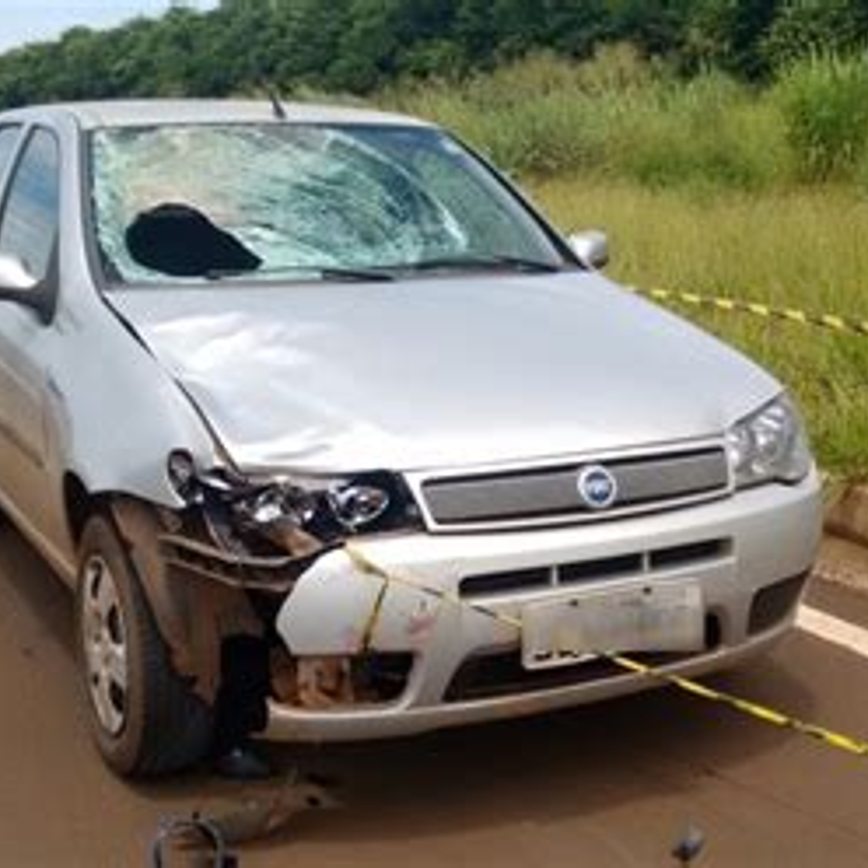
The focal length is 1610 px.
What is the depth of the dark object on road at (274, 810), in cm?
361.0
